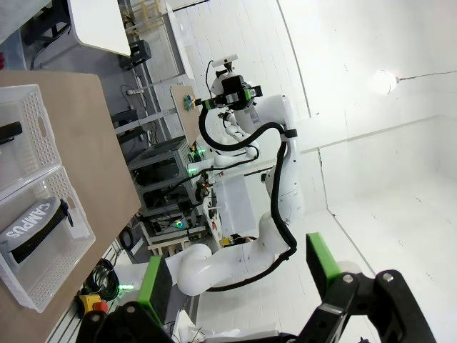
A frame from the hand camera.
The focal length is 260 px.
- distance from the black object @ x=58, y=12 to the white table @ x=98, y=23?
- 72.6 cm
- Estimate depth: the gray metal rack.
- 238.8 cm
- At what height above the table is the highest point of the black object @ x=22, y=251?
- 10.1 cm
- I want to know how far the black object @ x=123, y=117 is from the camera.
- 239.3 cm
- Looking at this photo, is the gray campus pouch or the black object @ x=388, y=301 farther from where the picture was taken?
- The gray campus pouch
